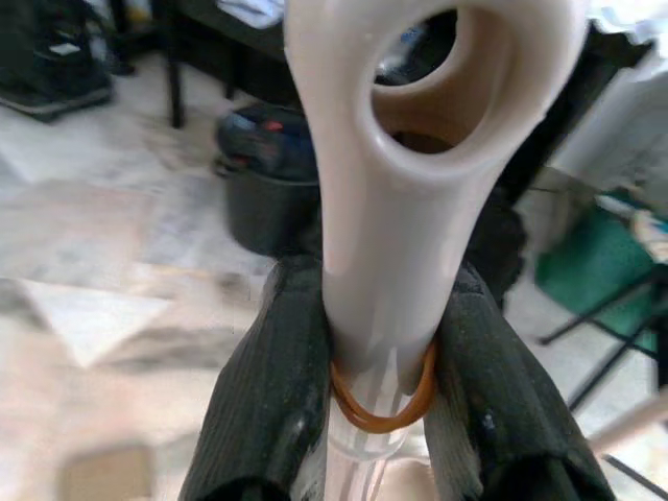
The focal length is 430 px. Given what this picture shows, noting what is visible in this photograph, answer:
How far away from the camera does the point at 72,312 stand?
2.825 ft

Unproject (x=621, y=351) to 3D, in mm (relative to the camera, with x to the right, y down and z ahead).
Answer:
(491, 176, 734)

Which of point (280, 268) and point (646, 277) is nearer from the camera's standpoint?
point (280, 268)

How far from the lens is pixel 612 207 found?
3.764 ft

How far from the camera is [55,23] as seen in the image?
40.22 inches

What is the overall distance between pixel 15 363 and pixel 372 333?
3.180 feet

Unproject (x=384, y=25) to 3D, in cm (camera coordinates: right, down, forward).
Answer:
(0.7, -3.5, 6.6)

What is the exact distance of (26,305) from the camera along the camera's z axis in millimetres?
851

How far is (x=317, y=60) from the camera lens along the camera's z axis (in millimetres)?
76

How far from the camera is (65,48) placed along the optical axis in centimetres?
107.5

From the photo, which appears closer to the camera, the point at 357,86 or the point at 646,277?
the point at 357,86

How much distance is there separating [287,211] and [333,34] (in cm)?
85.7

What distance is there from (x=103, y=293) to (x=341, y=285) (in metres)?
0.973

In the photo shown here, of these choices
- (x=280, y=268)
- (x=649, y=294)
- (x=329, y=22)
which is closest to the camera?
(x=329, y=22)

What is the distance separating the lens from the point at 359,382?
0.076 meters

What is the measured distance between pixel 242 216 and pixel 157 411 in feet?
1.416

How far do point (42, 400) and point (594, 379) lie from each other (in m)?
0.989

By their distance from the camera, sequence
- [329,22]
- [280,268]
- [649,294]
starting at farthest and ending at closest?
[649,294] > [280,268] > [329,22]

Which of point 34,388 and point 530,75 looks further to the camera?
point 34,388

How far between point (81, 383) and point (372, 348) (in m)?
0.904

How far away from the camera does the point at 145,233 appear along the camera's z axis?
3.322ft

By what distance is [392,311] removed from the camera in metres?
0.066

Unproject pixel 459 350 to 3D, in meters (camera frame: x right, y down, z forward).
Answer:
(0.020, 0.017, 0.071)
